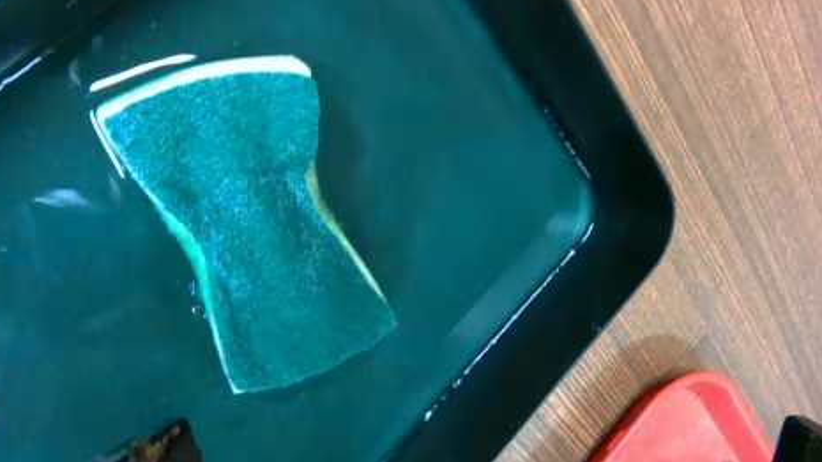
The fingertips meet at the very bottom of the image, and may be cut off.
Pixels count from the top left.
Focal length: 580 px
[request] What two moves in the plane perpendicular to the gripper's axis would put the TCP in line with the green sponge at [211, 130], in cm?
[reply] Move 7.1 cm to the left and 3.4 cm up.
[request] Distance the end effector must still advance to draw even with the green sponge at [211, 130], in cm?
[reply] I'd say 7.4 cm.
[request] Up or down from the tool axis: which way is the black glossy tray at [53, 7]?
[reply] Go up.
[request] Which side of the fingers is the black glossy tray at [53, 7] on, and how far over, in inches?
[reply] Something like 4.0 in to the left.
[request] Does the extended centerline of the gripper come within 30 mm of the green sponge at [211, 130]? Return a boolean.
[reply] false
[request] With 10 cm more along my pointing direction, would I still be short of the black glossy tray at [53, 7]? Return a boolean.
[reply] false
